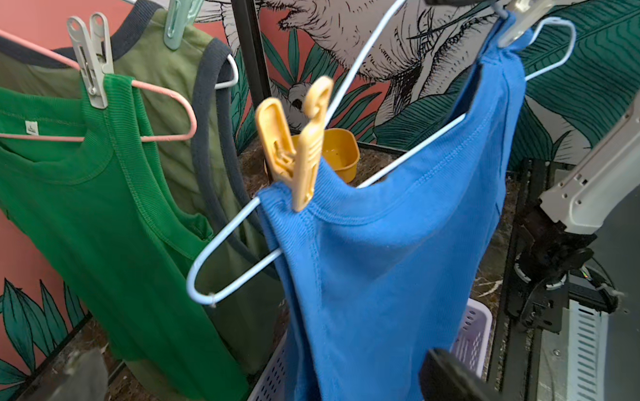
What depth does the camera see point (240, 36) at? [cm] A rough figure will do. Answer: 89 cm
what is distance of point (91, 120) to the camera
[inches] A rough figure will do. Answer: 8 in
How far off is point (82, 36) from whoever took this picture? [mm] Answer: 167 mm
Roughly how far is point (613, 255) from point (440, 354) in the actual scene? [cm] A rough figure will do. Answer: 77 cm
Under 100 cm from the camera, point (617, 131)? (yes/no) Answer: yes
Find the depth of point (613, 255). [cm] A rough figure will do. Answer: 70 cm
